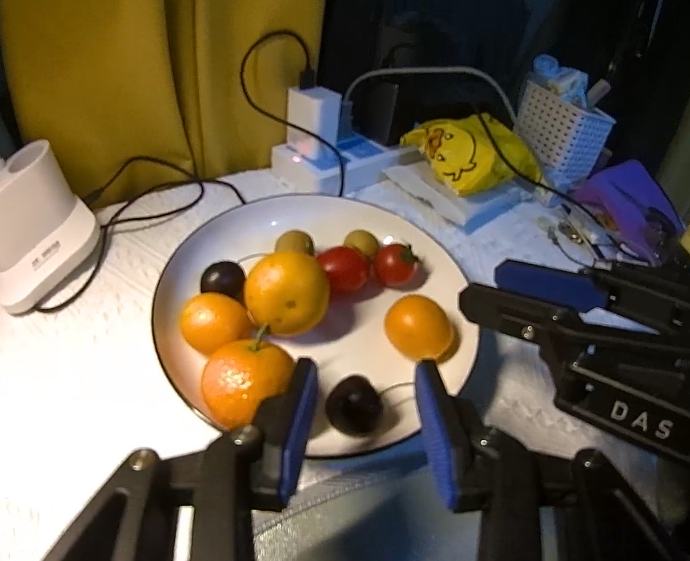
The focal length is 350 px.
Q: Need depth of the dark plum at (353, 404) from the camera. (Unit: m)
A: Its depth is about 0.140 m.
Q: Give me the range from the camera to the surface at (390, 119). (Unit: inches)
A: Approximately 11.8 in.
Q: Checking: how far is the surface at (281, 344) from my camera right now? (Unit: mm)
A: Somewhere near 184 mm.
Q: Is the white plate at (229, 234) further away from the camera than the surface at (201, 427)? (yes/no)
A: Yes
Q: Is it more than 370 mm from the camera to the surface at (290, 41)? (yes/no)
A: No
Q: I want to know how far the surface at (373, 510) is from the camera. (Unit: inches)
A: The camera is 5.2 in from the surface at (373, 510).
